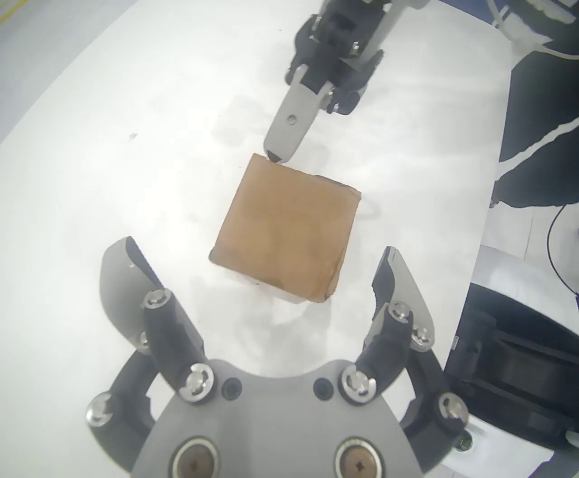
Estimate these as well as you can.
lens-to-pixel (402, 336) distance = 7.3 cm.
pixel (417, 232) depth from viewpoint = 22.9 cm.
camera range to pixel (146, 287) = 8.3 cm.
